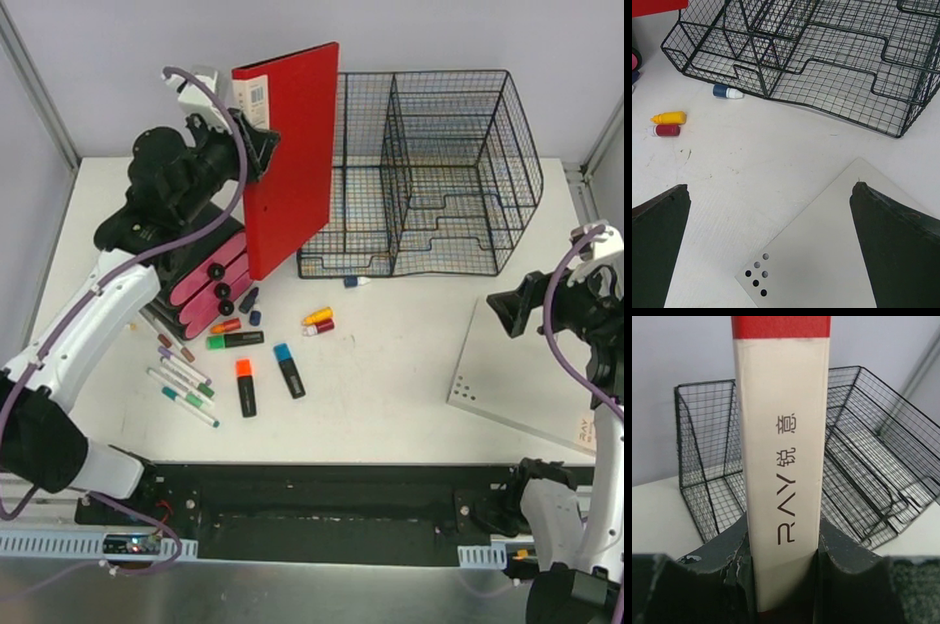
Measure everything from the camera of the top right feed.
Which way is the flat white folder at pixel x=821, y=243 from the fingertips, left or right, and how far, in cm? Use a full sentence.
The lateral offset of the flat white folder at pixel x=821, y=243 from the gripper fingertips is 6.5 centimetres right.
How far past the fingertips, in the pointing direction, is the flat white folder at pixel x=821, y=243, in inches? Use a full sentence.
Looking down the gripper's axis, the fingertips are behind the flat white folder at pixel x=821, y=243 by 2.4 inches.
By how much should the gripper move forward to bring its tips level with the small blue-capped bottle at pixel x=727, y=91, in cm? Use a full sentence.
Counting only the direction the gripper points, the small blue-capped bottle at pixel x=727, y=91 is ahead of the jaw tips by 30.1 centimetres.
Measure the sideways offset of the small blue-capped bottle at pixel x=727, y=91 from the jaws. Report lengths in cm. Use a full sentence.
The horizontal offset in the image from the tool tip to the small blue-capped bottle at pixel x=727, y=91 is 7.4 centimetres left.
